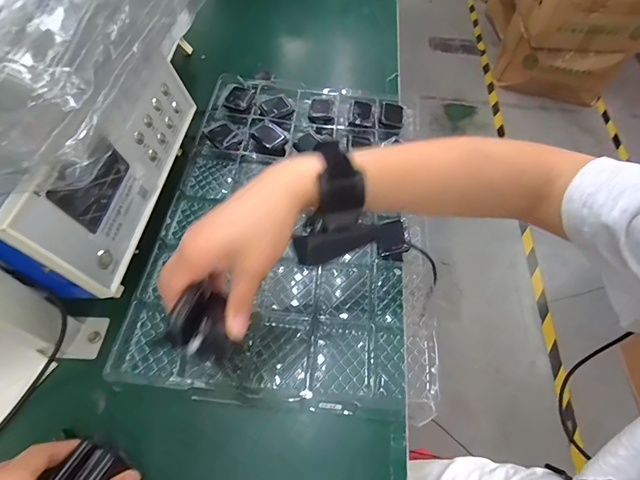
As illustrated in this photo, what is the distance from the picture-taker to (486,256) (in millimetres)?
1197

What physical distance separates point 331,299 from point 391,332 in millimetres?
69

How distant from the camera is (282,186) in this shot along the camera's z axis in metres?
0.259

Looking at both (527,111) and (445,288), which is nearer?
(445,288)

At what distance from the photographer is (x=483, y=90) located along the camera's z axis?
1812 millimetres

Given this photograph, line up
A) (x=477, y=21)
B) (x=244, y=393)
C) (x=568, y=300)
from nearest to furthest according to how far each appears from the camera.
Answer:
1. (x=244, y=393)
2. (x=568, y=300)
3. (x=477, y=21)

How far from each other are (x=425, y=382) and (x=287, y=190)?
225 millimetres

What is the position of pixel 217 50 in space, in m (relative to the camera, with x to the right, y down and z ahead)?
(-0.301, -0.554, 1.090)

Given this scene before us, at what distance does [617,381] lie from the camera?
105.0 cm

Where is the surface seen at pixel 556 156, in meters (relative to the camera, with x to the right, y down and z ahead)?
(0.188, -0.066, 0.288)

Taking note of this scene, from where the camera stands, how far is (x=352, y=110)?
0.529 m

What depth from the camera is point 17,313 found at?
294mm

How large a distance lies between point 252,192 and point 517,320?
1.139 meters

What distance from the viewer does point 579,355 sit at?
43.17 inches

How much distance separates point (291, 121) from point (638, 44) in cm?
178.5

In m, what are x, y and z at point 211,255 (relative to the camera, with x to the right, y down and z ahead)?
(-0.074, 0.011, 0.253)

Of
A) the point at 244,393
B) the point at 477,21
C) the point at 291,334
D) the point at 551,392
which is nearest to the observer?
the point at 244,393

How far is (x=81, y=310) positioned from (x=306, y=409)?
0.807 ft

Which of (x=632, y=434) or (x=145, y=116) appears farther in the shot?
(x=145, y=116)

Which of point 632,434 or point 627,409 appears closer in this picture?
point 632,434

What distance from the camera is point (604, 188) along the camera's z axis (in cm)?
24.8

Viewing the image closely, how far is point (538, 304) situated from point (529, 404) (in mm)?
313

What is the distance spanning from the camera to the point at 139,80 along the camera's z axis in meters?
0.373
